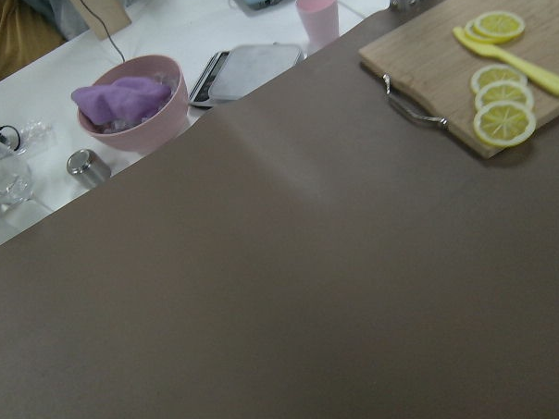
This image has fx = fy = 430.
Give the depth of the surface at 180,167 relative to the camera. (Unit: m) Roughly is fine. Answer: Roughly 0.58 metres.
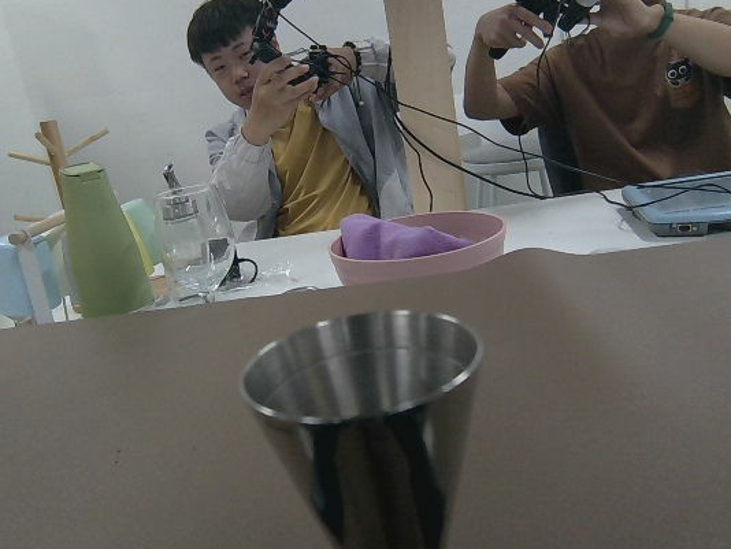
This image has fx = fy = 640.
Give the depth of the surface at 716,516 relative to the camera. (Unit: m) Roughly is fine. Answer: Roughly 0.23 metres.
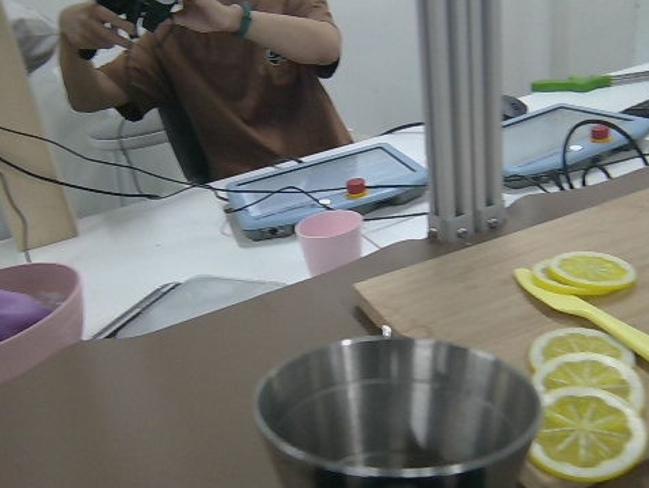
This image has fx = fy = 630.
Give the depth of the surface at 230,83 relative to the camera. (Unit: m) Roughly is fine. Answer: Roughly 1.50 metres.
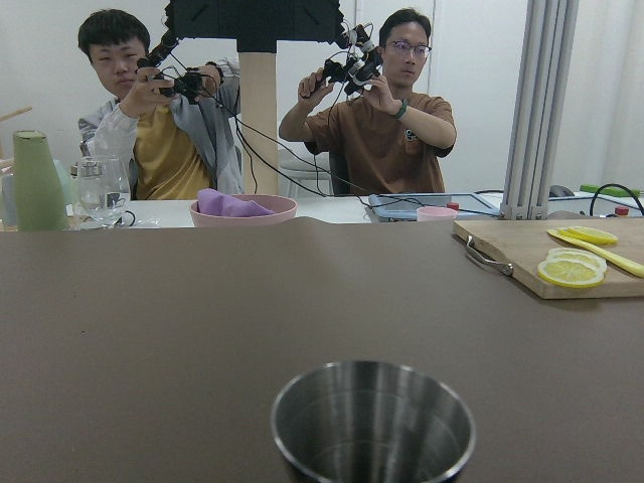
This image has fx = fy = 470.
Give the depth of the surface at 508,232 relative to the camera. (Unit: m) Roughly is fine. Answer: Roughly 0.62 metres.
